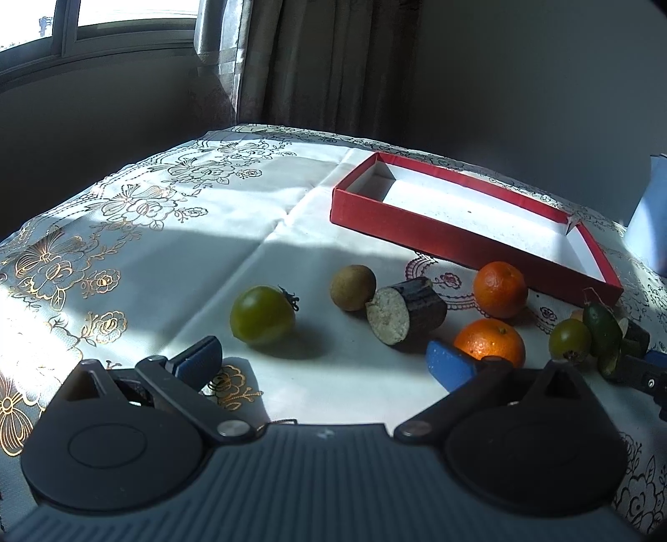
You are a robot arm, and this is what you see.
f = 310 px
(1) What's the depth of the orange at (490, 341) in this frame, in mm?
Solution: 141mm
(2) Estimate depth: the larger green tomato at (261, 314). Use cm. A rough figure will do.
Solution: 15cm
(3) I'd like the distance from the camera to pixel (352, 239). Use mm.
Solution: 270mm
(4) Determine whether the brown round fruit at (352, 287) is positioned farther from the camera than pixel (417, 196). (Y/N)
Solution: N
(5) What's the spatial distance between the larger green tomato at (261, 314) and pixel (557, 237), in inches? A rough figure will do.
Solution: 16in
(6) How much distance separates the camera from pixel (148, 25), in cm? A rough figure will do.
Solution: 51cm
